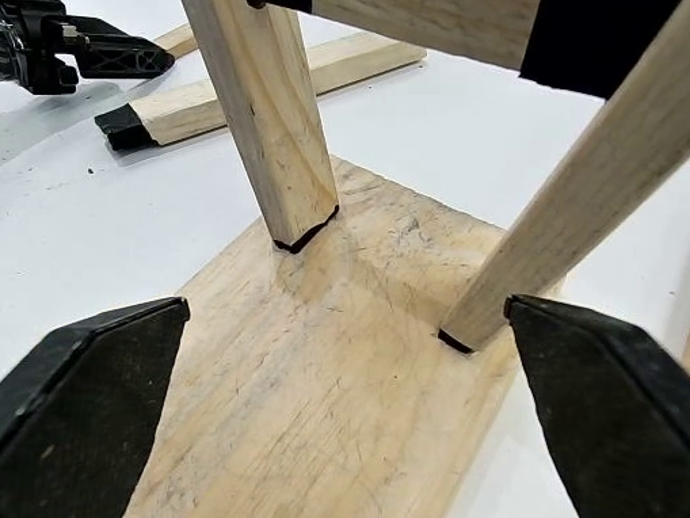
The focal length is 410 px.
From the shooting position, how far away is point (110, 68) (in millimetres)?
327

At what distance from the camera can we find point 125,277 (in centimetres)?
22.6

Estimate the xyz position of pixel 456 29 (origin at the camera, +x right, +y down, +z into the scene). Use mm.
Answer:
(27, -56, 104)

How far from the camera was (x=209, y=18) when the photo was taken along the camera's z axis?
0.436 feet

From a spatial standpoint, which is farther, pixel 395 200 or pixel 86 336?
pixel 395 200

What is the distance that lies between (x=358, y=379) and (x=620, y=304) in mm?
137

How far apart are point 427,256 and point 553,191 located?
3.63 inches

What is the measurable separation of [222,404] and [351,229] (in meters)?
0.098

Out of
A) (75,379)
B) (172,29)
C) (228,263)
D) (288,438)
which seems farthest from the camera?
(172,29)

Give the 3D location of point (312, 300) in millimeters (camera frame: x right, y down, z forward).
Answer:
(-14, 18, 180)

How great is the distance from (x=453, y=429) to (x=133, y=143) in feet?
0.885

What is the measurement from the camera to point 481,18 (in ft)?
0.324

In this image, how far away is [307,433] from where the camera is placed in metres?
0.144

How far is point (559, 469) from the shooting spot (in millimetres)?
76

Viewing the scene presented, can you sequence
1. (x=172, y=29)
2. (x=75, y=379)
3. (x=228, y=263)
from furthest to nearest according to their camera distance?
(x=172, y=29)
(x=228, y=263)
(x=75, y=379)

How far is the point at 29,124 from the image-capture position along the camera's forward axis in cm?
32.3

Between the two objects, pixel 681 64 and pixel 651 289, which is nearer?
pixel 681 64

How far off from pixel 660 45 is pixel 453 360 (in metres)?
0.117

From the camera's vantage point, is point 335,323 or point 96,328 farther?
point 335,323

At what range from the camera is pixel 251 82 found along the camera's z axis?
14.7 cm

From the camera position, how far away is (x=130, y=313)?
8.1 centimetres

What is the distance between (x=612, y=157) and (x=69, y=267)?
25.6 cm

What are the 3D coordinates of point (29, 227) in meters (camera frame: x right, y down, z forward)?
(-0.192, -0.019, 0.255)
